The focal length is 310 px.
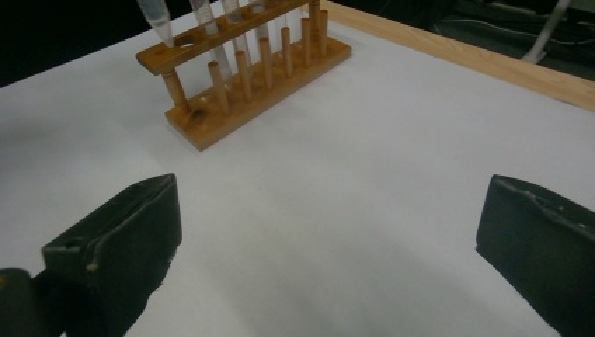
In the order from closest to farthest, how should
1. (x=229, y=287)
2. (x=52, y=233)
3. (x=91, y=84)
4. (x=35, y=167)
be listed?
(x=229, y=287) < (x=52, y=233) < (x=35, y=167) < (x=91, y=84)

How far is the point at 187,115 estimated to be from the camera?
32.5cm

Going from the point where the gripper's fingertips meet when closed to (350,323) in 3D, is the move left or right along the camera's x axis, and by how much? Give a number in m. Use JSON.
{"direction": "right", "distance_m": 0.026}

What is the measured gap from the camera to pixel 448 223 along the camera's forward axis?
0.787 ft

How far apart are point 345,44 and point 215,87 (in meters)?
0.197

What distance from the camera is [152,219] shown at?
69 mm

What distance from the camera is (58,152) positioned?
32.2cm

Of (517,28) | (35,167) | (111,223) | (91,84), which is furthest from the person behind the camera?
(517,28)

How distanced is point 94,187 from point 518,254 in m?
0.325

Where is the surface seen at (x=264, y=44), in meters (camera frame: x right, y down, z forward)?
(-0.033, -0.124, 0.306)

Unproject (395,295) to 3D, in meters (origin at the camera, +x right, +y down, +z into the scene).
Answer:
(0.067, 0.087, 0.208)

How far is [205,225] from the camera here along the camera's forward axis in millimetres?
253

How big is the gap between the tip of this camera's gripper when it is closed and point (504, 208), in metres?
0.057

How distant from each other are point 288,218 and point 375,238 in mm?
71

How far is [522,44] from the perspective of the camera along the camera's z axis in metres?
1.525

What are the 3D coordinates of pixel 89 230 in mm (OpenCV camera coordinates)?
(-40, 12, 58)

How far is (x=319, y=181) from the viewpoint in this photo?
27.6 centimetres

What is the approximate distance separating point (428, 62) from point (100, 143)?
0.401 meters

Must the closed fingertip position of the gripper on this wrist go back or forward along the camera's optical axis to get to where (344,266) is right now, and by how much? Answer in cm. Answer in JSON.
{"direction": "forward", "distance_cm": 11.1}

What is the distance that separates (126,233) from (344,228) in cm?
19.9

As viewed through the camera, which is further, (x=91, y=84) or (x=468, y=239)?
(x=91, y=84)

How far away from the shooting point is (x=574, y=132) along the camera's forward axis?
0.295 meters

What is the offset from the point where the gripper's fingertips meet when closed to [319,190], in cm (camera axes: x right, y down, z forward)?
(1.1, 1.3, 15.7)

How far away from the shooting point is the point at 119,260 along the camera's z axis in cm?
6.0

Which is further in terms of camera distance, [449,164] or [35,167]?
[35,167]

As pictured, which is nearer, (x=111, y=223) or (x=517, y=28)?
(x=111, y=223)

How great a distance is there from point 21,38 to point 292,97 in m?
0.431
